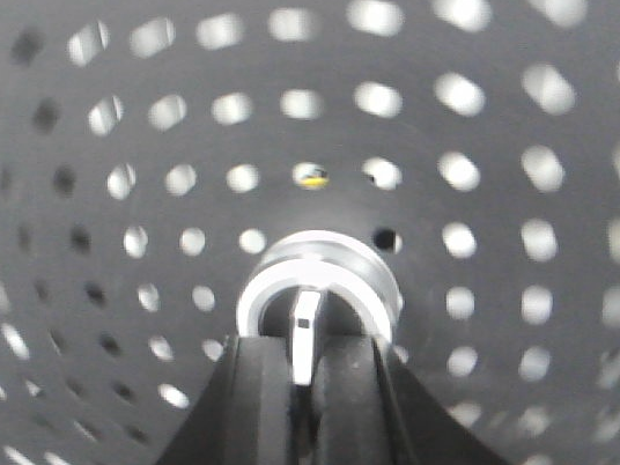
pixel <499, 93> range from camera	11.9 centimetres
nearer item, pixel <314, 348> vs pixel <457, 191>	pixel <314, 348>
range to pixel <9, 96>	14.1 centimetres
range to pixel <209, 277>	14.3 centimetres
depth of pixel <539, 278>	13.3 centimetres
